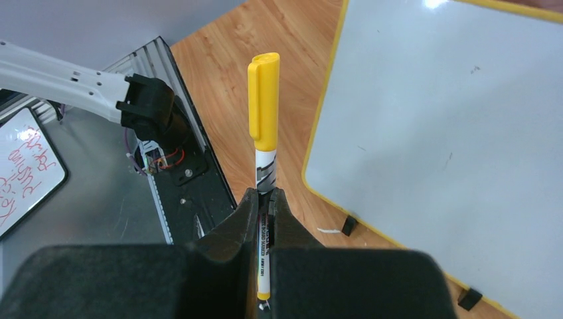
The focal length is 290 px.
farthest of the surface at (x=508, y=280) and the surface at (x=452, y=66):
surface at (x=508, y=280)
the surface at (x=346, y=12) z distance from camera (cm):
28.5
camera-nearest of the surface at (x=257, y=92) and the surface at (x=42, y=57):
surface at (x=257, y=92)
